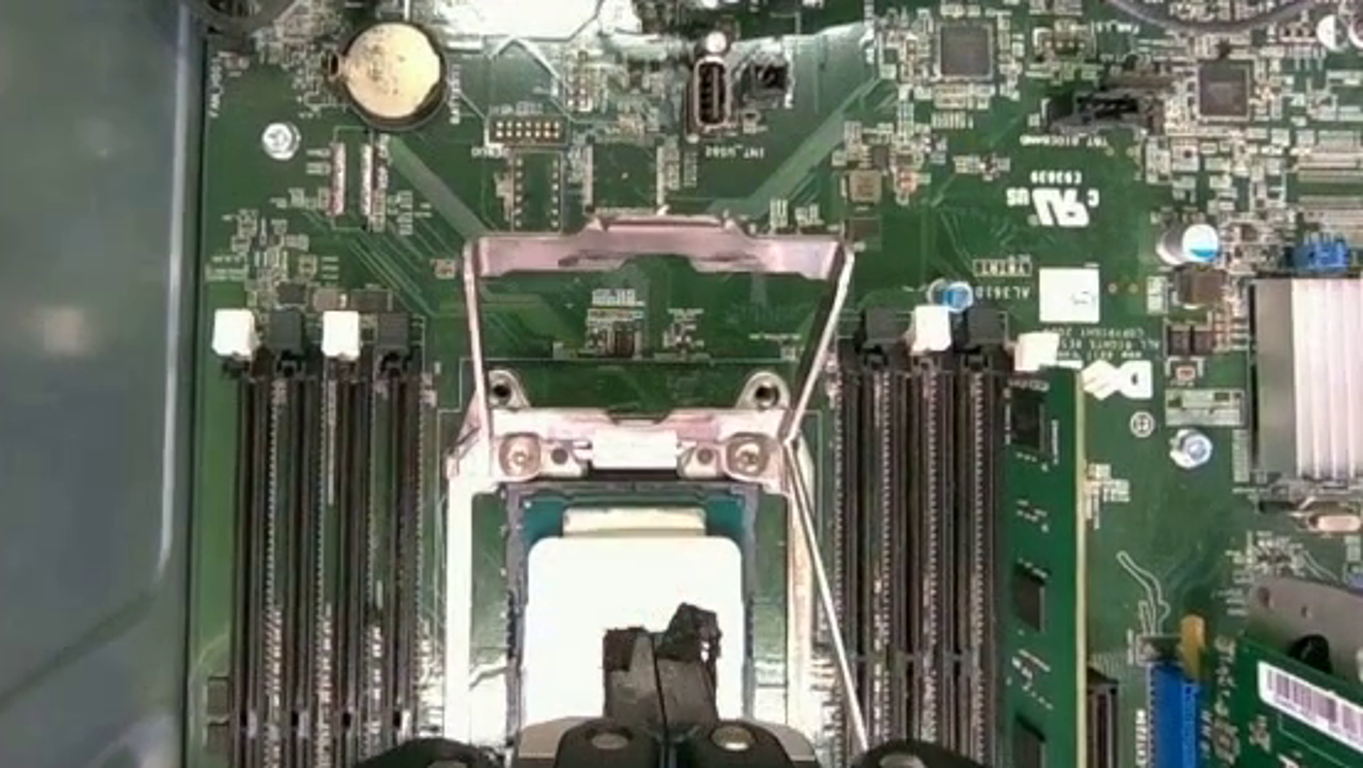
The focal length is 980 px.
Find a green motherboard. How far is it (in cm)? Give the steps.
Position in the image: (1011, 295)
Edge pixels: (198, 387), (1274, 392)
Apparent size = sqrt((1274 - 198)^2 + (392 - 387)^2) = 1076 px
Physical size ≈ 22.8 cm
Distance = focal length * physical size / apparent size = 980 * 22.8 / 1076 = 20.8 cm
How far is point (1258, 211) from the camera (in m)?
0.21
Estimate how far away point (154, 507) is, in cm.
18.9
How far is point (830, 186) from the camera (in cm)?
21.0
